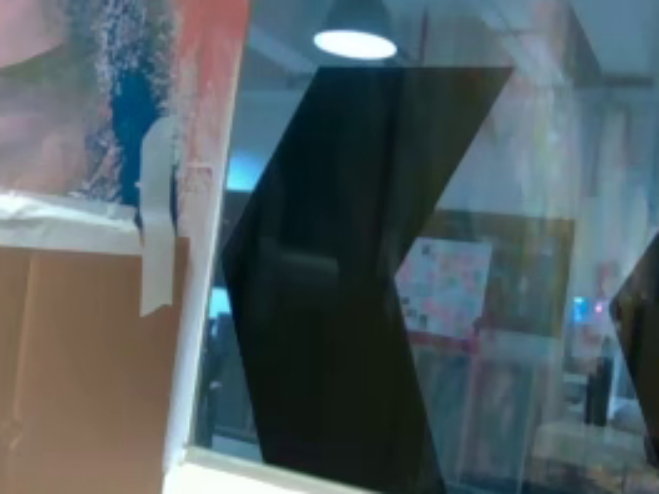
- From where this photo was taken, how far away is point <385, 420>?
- roughly 78.2 cm
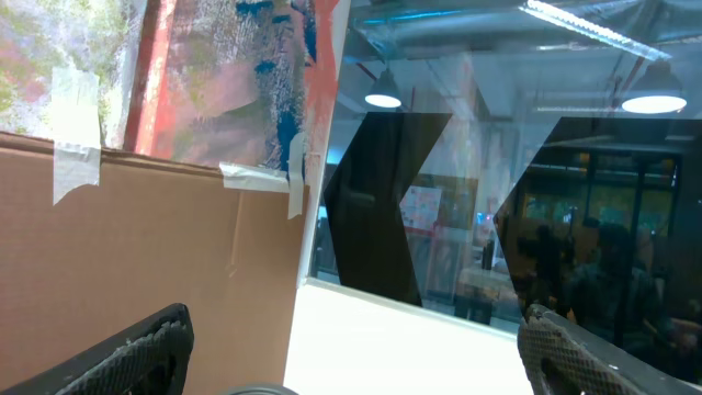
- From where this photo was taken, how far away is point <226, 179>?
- roughly 64.1 cm
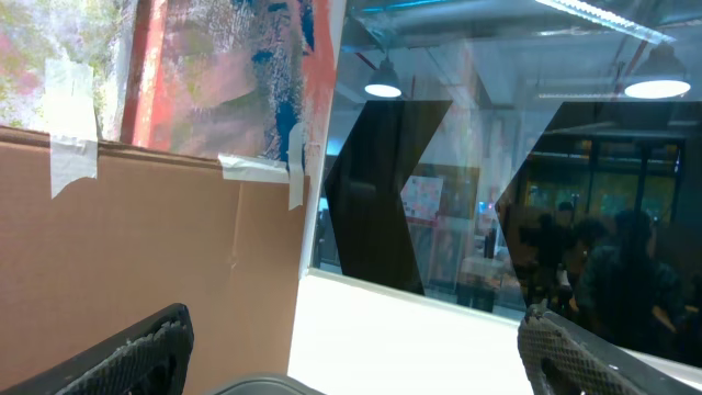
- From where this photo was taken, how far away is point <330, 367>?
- roughly 83.7 cm
